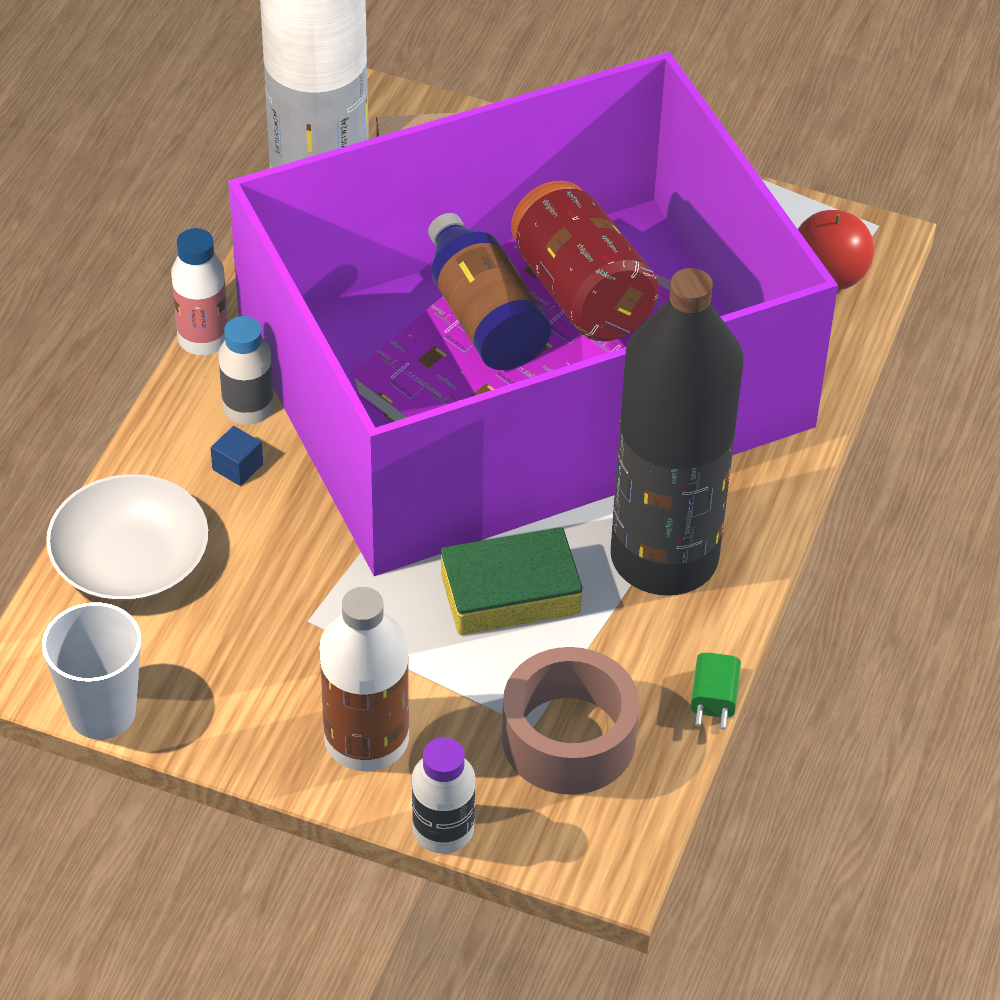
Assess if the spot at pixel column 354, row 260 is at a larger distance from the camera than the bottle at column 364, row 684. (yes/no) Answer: Yes
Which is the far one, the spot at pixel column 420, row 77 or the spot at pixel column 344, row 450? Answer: The spot at pixel column 420, row 77
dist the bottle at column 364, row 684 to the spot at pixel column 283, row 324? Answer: 0.36m
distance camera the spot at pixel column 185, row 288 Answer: 2.39m
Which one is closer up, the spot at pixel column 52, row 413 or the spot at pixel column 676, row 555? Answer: The spot at pixel column 676, row 555
